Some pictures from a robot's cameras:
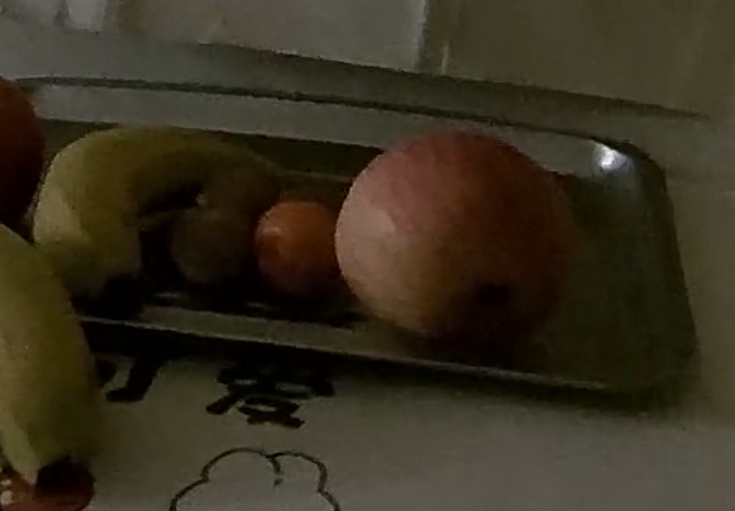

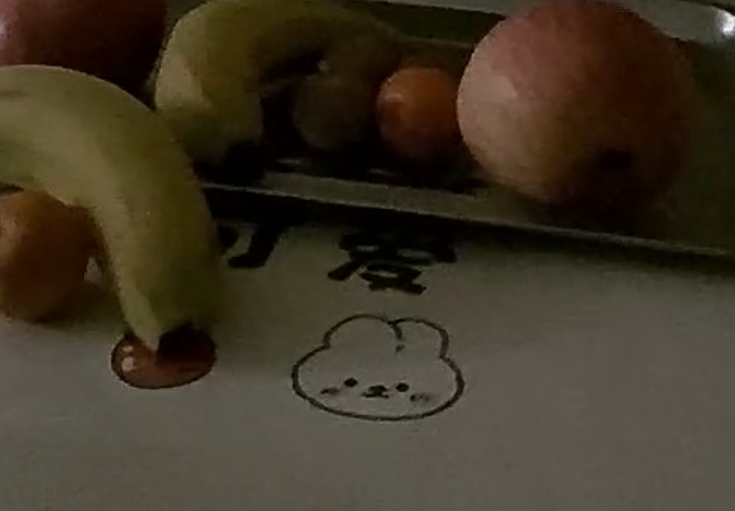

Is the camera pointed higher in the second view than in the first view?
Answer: no
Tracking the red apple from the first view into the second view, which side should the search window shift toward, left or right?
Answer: right
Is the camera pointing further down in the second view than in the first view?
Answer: yes
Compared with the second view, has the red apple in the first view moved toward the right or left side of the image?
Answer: left
